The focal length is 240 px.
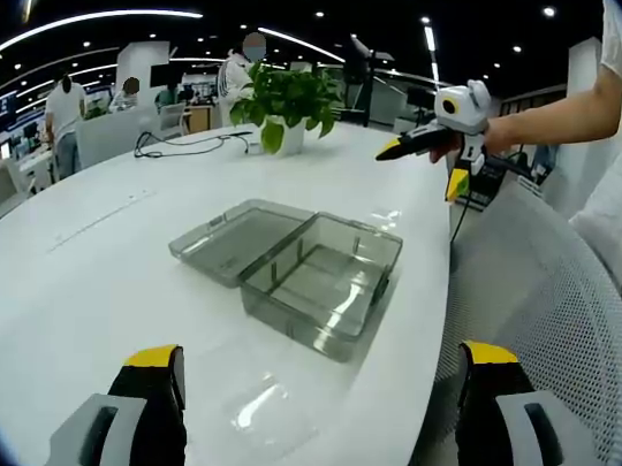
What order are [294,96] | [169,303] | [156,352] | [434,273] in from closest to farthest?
[156,352], [169,303], [434,273], [294,96]

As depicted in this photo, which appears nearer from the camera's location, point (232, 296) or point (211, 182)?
point (232, 296)

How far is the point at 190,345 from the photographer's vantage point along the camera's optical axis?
0.184 meters

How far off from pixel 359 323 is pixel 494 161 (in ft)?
9.840

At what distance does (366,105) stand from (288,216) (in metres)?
2.092

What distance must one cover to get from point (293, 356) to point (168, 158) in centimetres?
77.0

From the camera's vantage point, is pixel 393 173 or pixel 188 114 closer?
pixel 393 173

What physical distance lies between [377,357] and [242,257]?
0.174m

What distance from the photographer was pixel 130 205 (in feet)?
1.305

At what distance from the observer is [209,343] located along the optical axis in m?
0.190

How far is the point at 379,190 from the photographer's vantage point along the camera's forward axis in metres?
0.553

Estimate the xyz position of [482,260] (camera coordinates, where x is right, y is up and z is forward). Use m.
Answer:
(0.238, -0.037, 0.276)

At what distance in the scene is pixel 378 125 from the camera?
5.254 metres

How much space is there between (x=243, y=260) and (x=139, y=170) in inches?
23.22

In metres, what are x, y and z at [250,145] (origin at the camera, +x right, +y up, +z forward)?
(-0.207, 0.299, 0.774)

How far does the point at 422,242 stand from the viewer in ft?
1.221

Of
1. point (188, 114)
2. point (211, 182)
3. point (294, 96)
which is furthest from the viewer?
point (188, 114)

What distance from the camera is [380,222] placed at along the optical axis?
16.29 inches

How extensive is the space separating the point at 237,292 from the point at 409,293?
7.81 inches

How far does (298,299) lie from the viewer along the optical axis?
248 mm

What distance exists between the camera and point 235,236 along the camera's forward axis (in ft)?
0.988

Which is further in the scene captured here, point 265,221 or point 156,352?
point 265,221

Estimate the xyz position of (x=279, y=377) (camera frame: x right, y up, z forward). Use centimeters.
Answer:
(-2.7, -11.8, 17.1)
